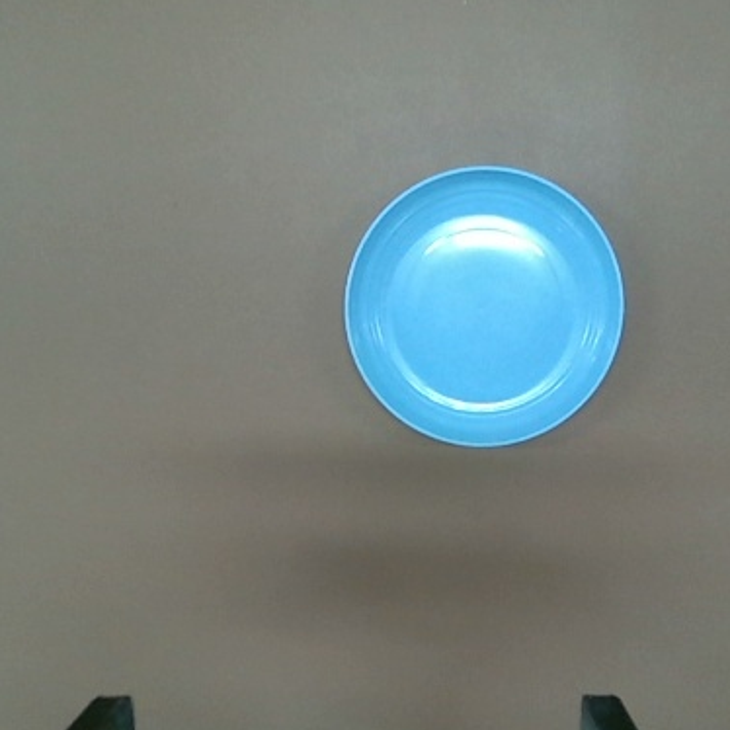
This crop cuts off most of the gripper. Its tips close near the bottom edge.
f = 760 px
Operator: State the lateral offset of the blue plate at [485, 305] with respect to the gripper tips.
(A) right: 66 mm
(B) left: 66 mm
Robot: A
Operator: what's the forward distance to the blue plate from the fingertips along the tool axis
(A) 403 mm
(B) 1241 mm
(C) 707 mm
Robot: A
Operator: How far is the blue plate displaced vertically from the end effector's aim, in the end effector frame?
(A) up: 116 mm
(B) down: 116 mm
Robot: A
